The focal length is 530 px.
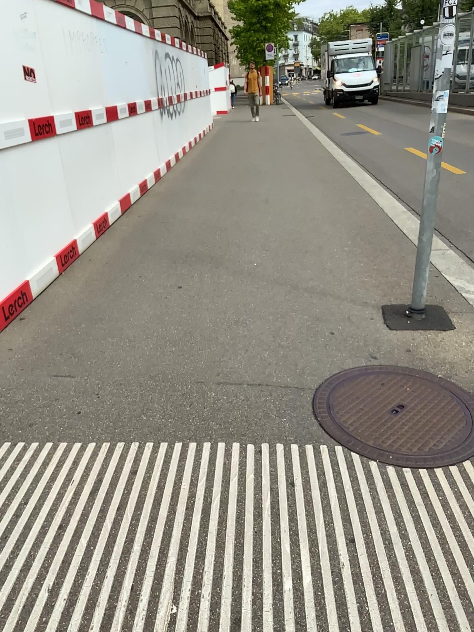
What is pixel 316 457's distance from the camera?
6.87 ft

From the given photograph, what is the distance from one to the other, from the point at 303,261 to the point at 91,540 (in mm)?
2877

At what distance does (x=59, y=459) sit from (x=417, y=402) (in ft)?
5.17

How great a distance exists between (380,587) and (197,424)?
101 centimetres

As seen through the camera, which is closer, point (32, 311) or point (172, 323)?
point (172, 323)

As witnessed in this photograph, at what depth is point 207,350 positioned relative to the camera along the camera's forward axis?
2.91 metres

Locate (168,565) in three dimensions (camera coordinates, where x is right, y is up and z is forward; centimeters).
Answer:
(-22, -78, 163)

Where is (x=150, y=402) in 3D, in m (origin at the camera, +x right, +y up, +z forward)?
(-0.41, -0.41, 2.47)

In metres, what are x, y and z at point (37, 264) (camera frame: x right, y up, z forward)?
(-1.42, 0.35, 3.73)

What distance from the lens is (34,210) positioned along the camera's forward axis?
373 centimetres

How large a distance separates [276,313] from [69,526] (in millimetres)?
1876

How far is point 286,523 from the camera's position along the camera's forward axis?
5.84 feet

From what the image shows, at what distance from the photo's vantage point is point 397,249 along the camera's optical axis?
14.2 feet

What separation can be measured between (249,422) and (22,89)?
2.77 metres

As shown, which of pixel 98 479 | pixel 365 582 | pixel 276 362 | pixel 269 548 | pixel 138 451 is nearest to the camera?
pixel 365 582

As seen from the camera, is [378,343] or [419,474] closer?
[419,474]

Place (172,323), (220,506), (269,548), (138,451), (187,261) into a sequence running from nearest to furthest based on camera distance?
(269,548) < (220,506) < (138,451) < (172,323) < (187,261)

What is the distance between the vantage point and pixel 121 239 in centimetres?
490

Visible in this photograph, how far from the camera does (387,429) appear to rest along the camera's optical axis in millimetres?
2238

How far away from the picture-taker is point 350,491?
6.29ft

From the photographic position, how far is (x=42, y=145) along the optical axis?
3.88 meters

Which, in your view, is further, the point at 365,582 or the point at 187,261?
the point at 187,261

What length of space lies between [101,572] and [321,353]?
1.61m
